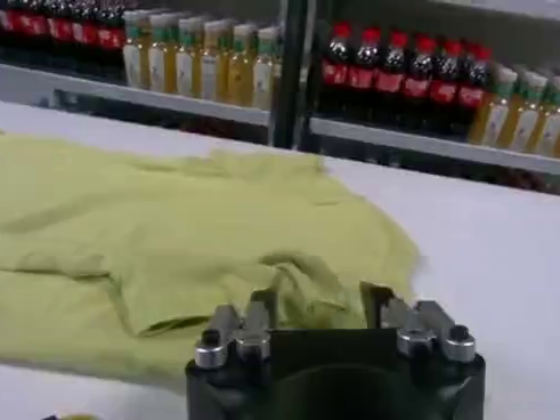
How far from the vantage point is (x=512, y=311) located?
0.903ft

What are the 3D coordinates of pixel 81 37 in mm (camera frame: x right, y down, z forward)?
(-532, -465, 1072)

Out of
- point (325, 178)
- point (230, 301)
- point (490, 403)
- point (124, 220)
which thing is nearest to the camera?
point (490, 403)

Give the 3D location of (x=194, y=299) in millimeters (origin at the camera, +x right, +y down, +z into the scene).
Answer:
(-57, 61, 260)

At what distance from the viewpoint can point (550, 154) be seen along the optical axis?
3.077 ft

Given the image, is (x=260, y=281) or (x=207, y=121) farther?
(x=207, y=121)

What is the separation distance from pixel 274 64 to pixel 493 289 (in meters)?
0.776

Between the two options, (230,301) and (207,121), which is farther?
(207,121)

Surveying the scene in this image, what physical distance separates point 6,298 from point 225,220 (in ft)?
0.549

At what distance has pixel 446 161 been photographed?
3.895ft

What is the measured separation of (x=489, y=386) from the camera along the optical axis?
211 mm

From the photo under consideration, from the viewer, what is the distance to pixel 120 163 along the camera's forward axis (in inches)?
17.41

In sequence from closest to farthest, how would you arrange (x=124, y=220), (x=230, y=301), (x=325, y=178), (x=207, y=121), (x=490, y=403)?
(x=490, y=403), (x=230, y=301), (x=124, y=220), (x=325, y=178), (x=207, y=121)

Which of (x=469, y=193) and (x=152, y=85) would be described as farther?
(x=152, y=85)

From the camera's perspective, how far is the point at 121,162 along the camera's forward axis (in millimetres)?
446

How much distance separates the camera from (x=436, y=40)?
3.095 ft

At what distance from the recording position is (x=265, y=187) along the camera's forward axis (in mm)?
429

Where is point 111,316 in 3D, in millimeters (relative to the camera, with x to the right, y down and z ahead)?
(-104, 66, 242)

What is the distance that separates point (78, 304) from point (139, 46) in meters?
0.980

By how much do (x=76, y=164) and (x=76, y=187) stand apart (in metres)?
0.059

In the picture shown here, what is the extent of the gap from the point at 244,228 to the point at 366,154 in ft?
3.024

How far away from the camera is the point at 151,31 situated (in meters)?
1.051

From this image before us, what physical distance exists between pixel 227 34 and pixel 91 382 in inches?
39.62
